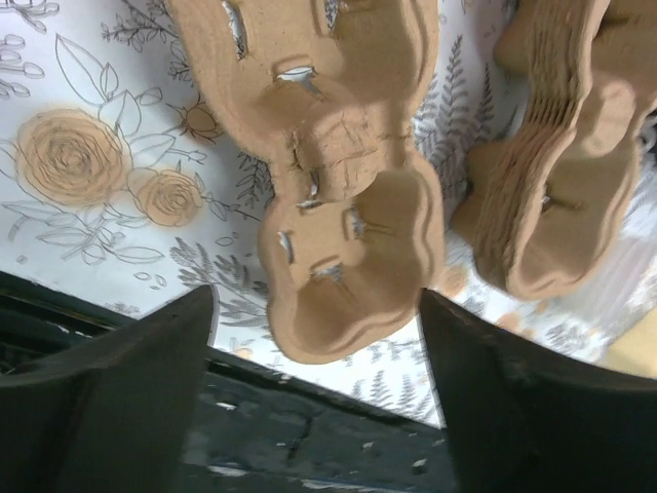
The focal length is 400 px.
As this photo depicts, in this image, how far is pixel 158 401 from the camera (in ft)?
0.31

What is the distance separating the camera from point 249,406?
26.1cm

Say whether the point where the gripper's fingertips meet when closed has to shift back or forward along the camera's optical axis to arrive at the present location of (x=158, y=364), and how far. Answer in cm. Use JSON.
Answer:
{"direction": "back", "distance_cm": 5.3}

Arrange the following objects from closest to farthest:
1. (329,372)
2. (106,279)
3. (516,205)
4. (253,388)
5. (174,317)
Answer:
(174,317) < (106,279) < (516,205) < (253,388) < (329,372)

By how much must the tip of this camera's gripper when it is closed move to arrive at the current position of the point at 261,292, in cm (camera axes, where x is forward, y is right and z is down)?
(7.9, -3.2, 0.6)

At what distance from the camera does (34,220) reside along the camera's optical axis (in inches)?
6.41

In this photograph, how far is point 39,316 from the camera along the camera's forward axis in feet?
0.59

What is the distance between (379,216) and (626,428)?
17.9 cm

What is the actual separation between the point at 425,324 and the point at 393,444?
269 millimetres

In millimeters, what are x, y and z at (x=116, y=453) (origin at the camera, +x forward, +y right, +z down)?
(77, -39, 39)

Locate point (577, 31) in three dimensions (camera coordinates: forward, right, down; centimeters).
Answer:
(17.8, 11.5, -9.8)

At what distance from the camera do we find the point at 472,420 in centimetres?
9.5

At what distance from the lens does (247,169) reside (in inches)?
7.79

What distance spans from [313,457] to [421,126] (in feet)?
0.83

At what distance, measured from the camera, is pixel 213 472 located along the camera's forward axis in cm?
26.2

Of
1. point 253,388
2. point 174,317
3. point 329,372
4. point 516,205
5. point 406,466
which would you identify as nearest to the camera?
point 174,317

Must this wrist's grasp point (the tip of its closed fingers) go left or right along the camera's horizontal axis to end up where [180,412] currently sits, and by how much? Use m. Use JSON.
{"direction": "left", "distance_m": 0.038}

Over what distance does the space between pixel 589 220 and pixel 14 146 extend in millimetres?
311

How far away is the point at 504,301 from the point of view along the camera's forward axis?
0.35m

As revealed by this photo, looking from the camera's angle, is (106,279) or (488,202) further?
(488,202)

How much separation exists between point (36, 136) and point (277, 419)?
0.717 feet

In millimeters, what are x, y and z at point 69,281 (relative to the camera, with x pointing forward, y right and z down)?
(178, -112, 14)

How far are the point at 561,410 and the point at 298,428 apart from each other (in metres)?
0.26

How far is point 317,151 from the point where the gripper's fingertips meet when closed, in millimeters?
59

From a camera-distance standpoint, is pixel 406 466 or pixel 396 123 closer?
pixel 396 123

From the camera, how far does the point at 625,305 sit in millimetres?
489

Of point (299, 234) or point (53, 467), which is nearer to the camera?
point (53, 467)
